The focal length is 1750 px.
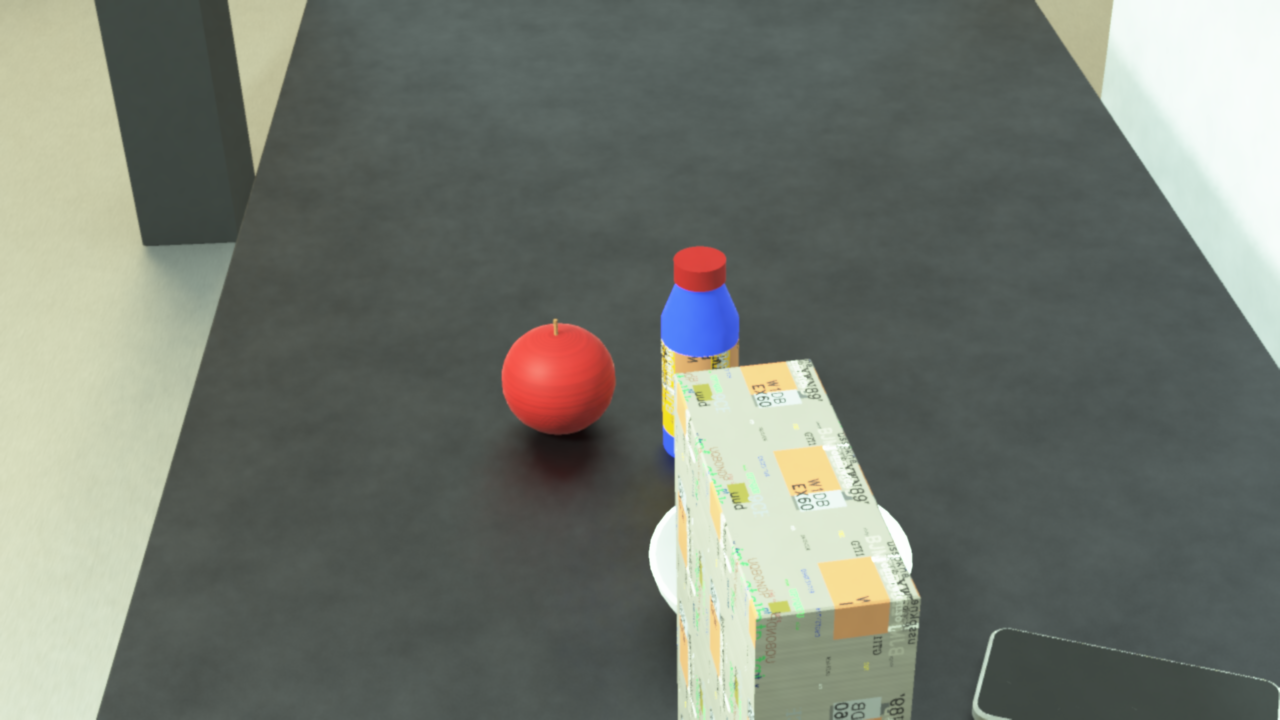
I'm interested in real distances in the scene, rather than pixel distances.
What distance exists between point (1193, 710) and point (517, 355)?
434 mm

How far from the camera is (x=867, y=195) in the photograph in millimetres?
1341

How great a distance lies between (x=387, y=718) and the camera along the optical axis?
0.877 m

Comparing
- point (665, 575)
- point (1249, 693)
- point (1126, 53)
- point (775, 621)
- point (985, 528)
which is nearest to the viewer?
point (775, 621)

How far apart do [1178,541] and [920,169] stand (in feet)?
1.561

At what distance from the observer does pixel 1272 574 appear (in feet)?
3.134

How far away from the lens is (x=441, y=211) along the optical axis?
1.334 m

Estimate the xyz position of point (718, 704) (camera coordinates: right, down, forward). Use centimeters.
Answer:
(3.2, 14.2, 72.2)

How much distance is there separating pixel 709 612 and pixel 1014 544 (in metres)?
0.319

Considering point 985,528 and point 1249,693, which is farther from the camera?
point 985,528

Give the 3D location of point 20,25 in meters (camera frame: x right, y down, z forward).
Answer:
(-1.196, -0.646, 3.381)

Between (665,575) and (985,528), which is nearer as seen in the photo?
(665,575)

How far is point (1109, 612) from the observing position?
932 mm

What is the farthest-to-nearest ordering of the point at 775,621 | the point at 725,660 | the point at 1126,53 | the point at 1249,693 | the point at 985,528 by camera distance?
the point at 1126,53 → the point at 985,528 → the point at 1249,693 → the point at 725,660 → the point at 775,621

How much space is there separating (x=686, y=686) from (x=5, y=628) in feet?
4.276

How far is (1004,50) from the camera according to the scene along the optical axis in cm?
157.2

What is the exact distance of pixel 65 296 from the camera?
2.499 metres

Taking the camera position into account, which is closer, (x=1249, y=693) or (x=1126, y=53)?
(x=1249, y=693)

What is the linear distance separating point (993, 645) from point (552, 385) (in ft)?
0.995

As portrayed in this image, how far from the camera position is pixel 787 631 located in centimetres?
62.0

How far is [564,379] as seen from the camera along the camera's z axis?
1042 mm

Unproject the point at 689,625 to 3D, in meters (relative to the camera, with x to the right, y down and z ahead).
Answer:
(0.022, 0.119, 0.782)

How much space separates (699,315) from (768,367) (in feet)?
0.837
